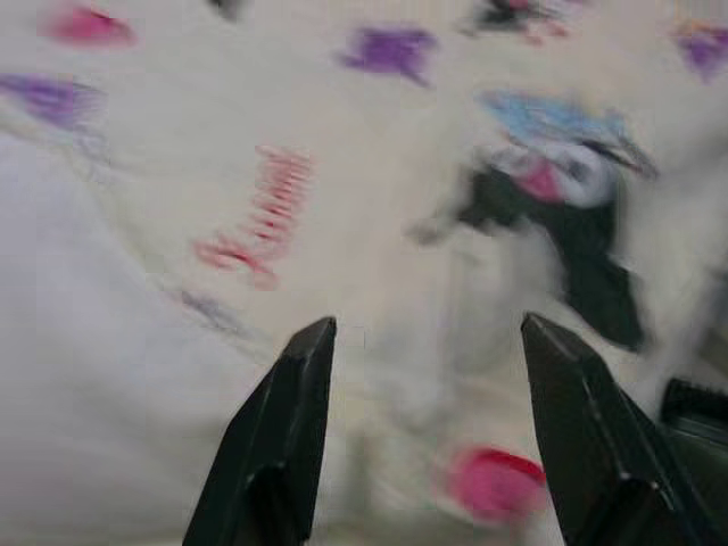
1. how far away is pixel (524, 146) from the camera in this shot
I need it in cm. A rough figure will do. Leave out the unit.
37
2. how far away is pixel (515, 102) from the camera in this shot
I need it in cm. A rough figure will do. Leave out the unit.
43
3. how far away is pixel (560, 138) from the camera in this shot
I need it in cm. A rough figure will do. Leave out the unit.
37
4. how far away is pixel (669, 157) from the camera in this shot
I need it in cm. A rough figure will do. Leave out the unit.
39
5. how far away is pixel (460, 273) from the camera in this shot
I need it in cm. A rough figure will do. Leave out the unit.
28
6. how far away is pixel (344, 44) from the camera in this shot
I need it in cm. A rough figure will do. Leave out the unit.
49
